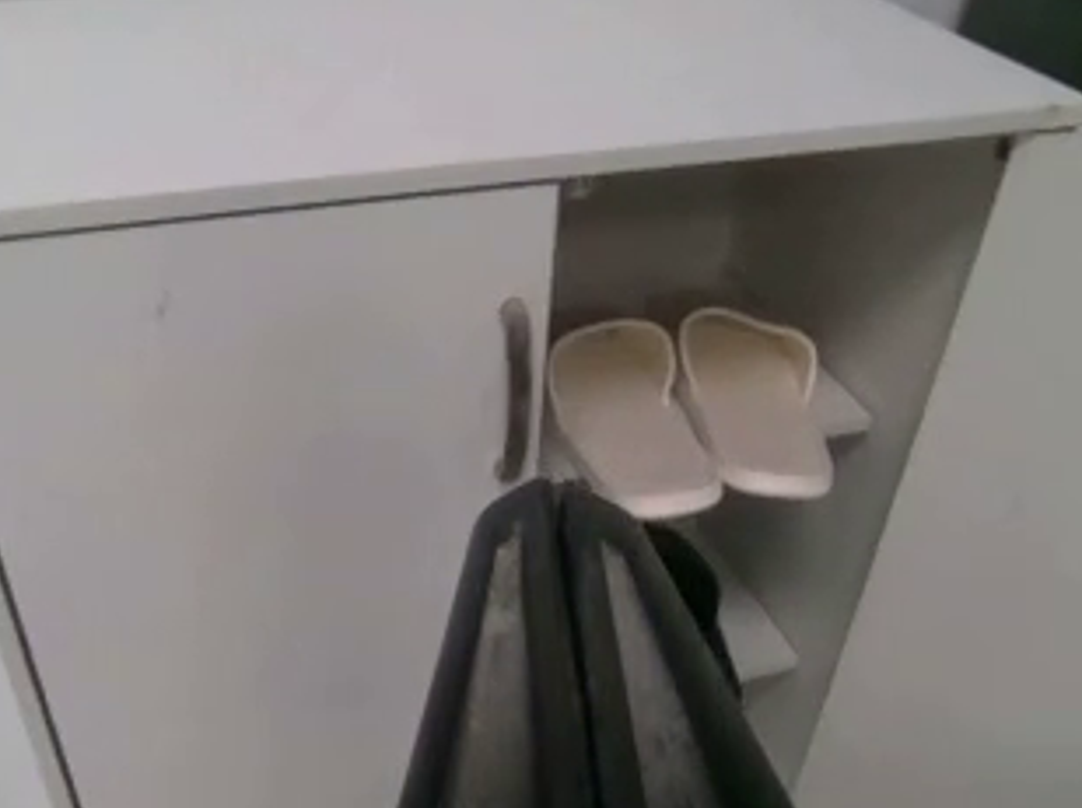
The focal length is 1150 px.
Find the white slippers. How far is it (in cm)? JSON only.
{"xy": [712, 407], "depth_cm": 58.8}
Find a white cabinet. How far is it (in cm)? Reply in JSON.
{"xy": [397, 85], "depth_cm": 43.2}
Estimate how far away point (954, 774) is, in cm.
66.7
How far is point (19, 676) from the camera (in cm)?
45.4
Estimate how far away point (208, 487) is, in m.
0.429
